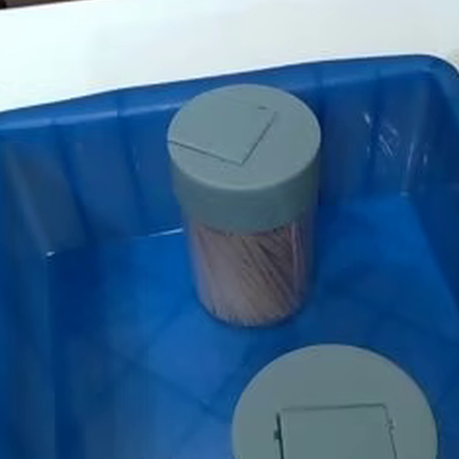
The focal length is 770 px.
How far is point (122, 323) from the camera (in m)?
0.287
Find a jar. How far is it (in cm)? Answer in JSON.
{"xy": [247, 139], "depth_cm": 23.8}
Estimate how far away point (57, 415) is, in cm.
26.1
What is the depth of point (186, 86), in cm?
27.3
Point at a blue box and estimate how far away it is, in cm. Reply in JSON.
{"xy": [98, 374], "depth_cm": 27.4}
